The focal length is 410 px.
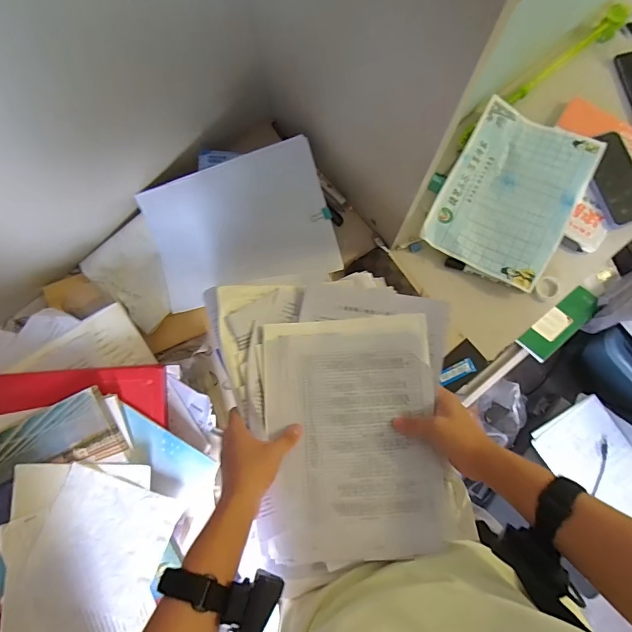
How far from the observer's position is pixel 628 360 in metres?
1.078

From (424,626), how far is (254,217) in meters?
0.569

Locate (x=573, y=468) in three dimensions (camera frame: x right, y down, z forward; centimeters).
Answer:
(69.6, 41.2, 110.0)

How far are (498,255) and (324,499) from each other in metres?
0.468

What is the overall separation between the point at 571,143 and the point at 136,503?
88.1 cm

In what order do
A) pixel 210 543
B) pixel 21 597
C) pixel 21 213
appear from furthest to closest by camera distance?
pixel 21 213
pixel 21 597
pixel 210 543

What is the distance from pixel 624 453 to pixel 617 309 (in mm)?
389

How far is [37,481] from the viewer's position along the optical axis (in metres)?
0.550

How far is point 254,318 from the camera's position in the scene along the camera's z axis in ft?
1.798

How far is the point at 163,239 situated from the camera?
68.6cm

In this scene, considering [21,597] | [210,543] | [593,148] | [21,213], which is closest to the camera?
[210,543]

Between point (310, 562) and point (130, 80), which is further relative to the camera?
point (130, 80)

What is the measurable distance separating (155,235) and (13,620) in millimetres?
567

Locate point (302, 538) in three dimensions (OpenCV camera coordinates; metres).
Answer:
(-0.016, 0.268, 0.491)

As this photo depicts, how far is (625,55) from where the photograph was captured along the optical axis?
2.376 feet

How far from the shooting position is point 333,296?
568mm

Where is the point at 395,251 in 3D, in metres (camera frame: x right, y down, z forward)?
(0.137, -0.111, 0.701)

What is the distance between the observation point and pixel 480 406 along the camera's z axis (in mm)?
1264

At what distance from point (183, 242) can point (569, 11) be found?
126.8cm

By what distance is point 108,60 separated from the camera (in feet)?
1.851

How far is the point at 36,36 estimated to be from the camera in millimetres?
504

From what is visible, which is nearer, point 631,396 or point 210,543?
point 210,543

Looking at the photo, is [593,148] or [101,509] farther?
[593,148]
